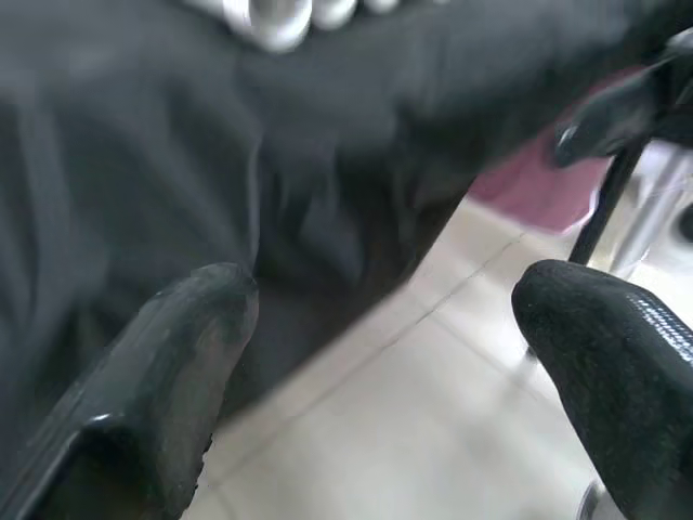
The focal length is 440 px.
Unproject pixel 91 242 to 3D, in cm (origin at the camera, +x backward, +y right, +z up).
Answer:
(-14.4, -8.6, 0.5)

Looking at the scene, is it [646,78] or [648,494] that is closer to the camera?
[648,494]

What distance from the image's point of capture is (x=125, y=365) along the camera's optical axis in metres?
0.060

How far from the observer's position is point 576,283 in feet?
0.265

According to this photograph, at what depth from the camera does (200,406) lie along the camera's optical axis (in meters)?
0.072

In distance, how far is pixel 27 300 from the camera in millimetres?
132

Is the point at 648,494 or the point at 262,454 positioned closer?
the point at 648,494

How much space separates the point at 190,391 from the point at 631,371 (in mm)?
66

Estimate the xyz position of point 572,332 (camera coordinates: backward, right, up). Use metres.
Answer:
(-0.078, 0.039, -0.013)

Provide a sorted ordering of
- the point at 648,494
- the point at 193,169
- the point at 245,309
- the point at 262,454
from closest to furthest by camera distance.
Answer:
1. the point at 648,494
2. the point at 245,309
3. the point at 193,169
4. the point at 262,454

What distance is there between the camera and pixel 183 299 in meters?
0.075

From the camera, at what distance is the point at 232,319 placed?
8.5cm

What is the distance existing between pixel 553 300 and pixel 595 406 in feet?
0.069

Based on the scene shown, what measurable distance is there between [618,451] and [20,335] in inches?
5.95

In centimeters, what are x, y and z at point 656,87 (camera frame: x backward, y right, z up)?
(-18.7, 13.1, 7.3)

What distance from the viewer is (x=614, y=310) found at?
70 millimetres

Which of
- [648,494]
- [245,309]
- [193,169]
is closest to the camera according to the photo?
[648,494]

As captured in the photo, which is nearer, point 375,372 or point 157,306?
point 157,306

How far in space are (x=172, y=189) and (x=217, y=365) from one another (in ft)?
0.334

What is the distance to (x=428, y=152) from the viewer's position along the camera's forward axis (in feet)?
0.740

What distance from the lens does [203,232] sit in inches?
6.17

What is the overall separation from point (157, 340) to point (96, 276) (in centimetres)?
9.2

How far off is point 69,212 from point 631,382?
0.165m
